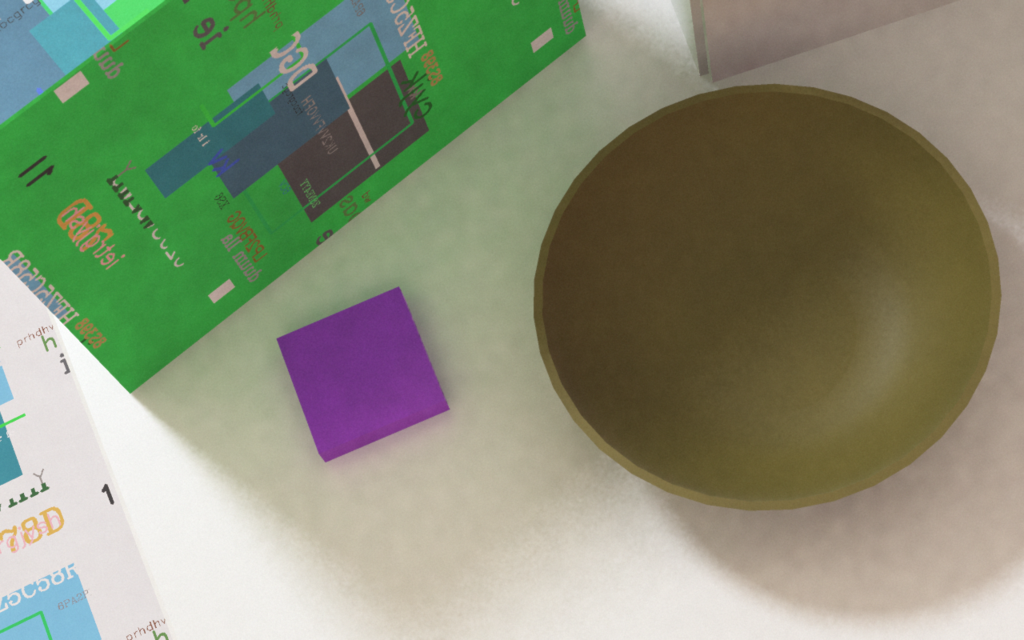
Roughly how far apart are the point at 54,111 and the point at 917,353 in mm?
291

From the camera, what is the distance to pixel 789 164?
676mm

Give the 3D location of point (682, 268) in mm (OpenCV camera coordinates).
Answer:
(60, -18, 682)

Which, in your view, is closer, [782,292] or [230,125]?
[230,125]

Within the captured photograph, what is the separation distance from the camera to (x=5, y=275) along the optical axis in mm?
1666

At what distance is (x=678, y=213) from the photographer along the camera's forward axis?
2.236 ft

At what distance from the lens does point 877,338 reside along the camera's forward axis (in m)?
0.66

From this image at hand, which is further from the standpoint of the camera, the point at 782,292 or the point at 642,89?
the point at 642,89

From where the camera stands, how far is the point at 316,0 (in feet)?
1.97

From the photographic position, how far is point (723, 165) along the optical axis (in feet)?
2.23

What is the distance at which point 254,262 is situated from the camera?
69.0 centimetres

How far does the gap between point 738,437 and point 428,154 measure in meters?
0.16

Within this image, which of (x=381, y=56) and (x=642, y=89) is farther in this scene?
(x=642, y=89)

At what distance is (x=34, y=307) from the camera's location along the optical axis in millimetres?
1650

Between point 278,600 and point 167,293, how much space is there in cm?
11.2

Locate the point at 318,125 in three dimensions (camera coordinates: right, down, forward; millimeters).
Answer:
(-65, -66, 653)

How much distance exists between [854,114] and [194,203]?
223 millimetres

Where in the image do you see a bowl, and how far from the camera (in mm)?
[767, 297], 673 mm
